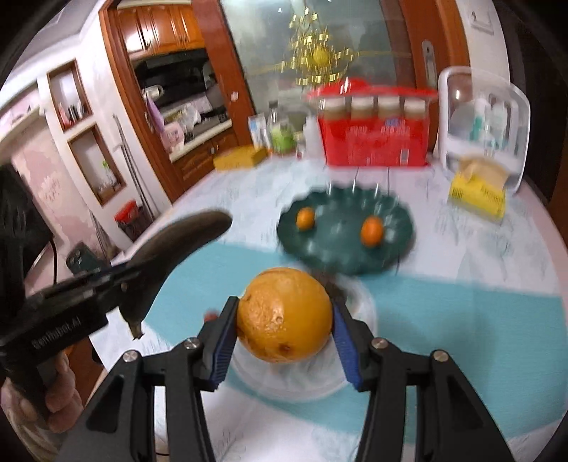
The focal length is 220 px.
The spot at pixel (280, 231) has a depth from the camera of 38 centimetres.
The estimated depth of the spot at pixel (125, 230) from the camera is 122 centimetres.
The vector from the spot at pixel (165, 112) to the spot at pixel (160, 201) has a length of 93 centimetres.
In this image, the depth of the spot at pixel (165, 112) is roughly 154 centimetres.
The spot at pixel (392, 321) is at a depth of 24 centimetres.
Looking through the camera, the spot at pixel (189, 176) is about 144 centimetres away.
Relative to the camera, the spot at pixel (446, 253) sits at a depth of 28 centimetres.
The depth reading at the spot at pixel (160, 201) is 143 centimetres.
